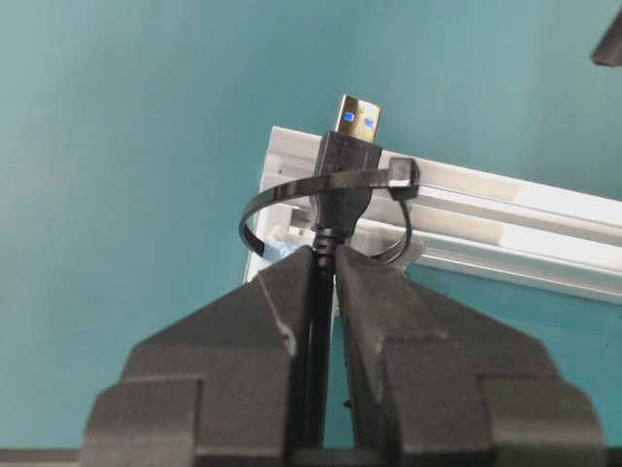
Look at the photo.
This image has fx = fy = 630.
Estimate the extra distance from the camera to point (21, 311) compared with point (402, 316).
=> Close to 11.1 cm.
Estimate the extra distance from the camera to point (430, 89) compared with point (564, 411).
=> Close to 19.0 cm.
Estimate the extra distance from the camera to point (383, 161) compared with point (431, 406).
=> Close to 13.8 cm.
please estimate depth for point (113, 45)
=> The camera is 24.2 cm from point (113, 45).
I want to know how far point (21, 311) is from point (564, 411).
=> About 18.0 cm apart.
